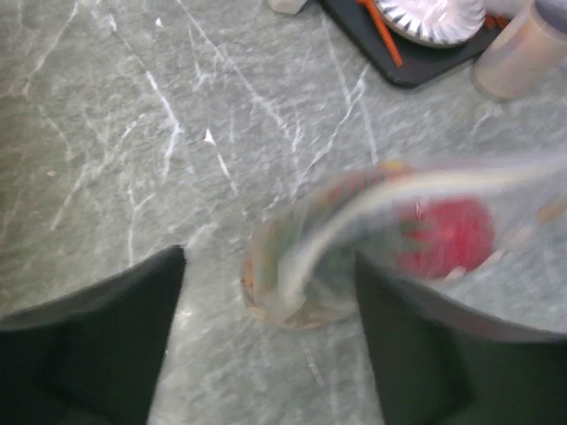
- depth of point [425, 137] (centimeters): 47.7
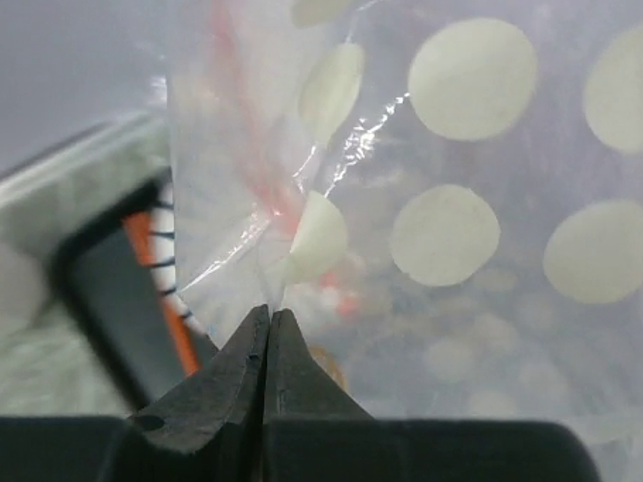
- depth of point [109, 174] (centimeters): 53.5
